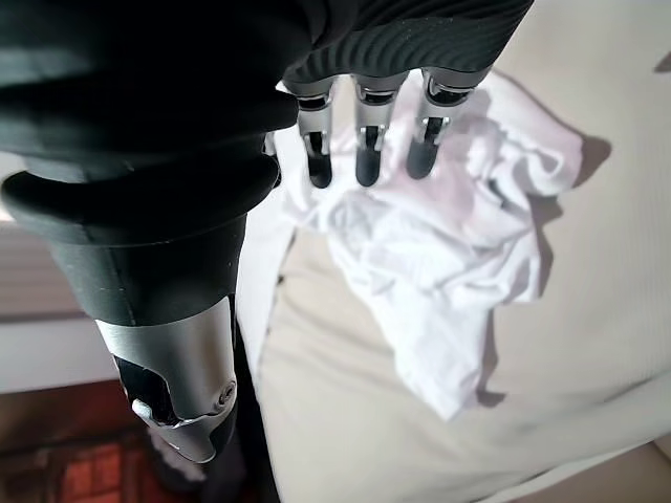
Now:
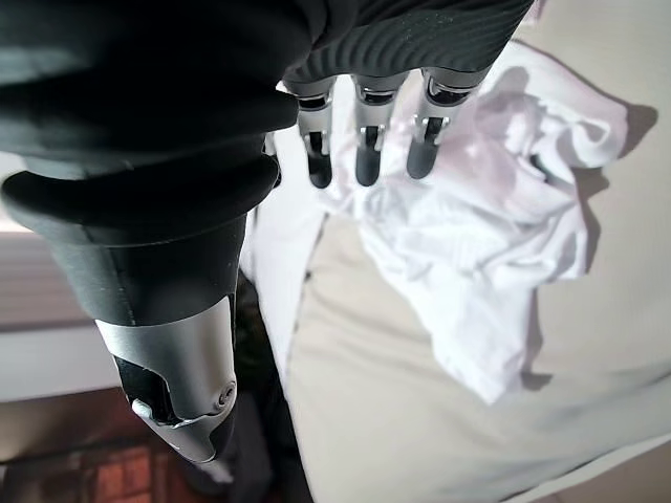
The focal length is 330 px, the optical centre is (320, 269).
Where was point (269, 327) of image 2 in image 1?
[243, 329]
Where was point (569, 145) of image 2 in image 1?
[525, 172]
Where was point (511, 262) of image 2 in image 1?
[468, 283]
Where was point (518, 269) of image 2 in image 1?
[475, 291]
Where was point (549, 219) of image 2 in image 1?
[504, 244]
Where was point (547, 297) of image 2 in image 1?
[502, 318]
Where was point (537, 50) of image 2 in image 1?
[502, 75]
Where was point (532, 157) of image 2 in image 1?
[490, 182]
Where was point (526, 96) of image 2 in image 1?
[488, 120]
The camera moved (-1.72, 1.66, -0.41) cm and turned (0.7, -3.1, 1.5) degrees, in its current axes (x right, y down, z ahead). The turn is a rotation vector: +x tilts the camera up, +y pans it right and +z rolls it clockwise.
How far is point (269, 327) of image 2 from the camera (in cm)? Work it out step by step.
Same point in image 1: (243, 329)
Lens distortion: small
Corrected for the turn = (243, 329) rotated by (-0.7, 3.1, -1.5) degrees = (263, 334)
Shift in y = 334 − 327 = 7 px, too small to triangulate
Estimated depth ≈ 98.1 cm
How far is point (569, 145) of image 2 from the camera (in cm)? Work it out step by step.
Same point in image 1: (525, 172)
Lens distortion: small
Corrected for the turn = (525, 172) rotated by (-0.7, 3.1, -1.5) degrees = (547, 167)
Shift in x = 547 − 569 = -22 px
Pixels from centre = 547 − 320 = 227 px
Depth = (focal length × move right − pixels from centre × move ahead) ÷ shift = (330 × (-1.72) − 227 × (-0.41)) ÷ (-22) = (-567.6 − (-93.07)) ÷ (-22) = -474.53 ÷ (-22) = 21.6 cm
